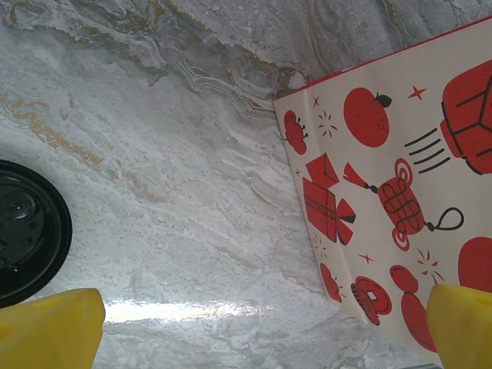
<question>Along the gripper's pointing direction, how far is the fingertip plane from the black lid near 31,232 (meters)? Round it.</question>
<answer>approx. 0.11 meters</answer>
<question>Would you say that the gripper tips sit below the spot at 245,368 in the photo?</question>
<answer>no</answer>
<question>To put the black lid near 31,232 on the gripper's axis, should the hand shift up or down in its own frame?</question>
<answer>down</answer>
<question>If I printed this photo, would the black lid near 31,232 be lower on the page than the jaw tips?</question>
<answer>no</answer>
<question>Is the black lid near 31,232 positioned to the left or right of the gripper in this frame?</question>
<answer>left</answer>
